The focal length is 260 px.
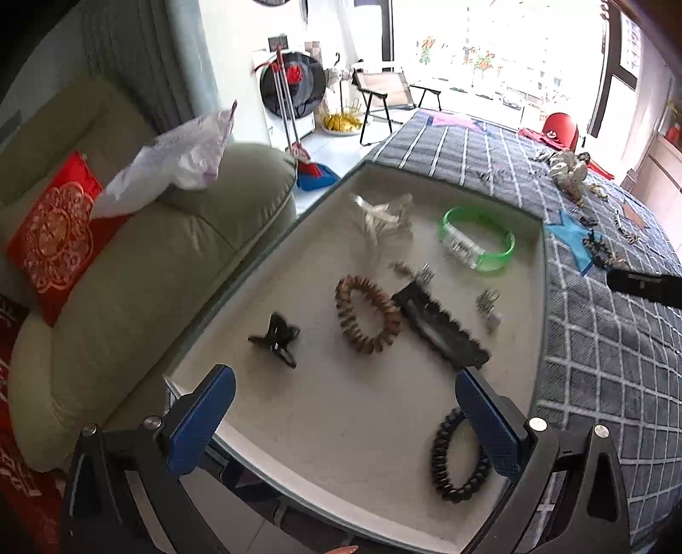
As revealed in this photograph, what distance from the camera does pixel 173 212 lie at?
1.470 ft

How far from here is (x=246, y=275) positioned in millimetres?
186

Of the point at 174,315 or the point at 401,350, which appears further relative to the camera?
the point at 174,315

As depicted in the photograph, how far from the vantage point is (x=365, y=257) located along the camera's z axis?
0.730ft

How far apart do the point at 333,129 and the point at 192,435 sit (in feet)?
7.06

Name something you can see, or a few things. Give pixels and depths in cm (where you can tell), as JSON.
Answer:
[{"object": "green sofa", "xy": [140, 272], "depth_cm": 37.2}, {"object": "spotted cloth", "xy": [570, 171]}, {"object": "green bangle", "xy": [477, 242]}, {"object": "shallow white tray", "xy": [323, 426], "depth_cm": 14.7}, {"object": "wooden bead bracelet", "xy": [367, 314]}, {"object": "black barrette", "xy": [442, 326], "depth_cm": 17.3}]

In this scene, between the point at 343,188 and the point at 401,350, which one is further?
the point at 343,188

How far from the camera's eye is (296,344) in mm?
179

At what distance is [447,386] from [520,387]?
0.191ft

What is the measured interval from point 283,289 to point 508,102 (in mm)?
2333

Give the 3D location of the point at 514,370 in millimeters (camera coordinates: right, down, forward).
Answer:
(124, 57, 156)

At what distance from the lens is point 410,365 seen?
166 millimetres

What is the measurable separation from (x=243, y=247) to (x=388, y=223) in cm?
33.5

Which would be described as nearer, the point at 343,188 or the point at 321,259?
the point at 321,259

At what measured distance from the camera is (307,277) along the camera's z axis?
21.3 cm

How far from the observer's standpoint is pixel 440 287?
0.20 metres

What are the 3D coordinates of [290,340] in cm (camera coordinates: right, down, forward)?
(-3.7, 3.3, 17.8)

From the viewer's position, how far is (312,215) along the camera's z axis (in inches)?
8.92
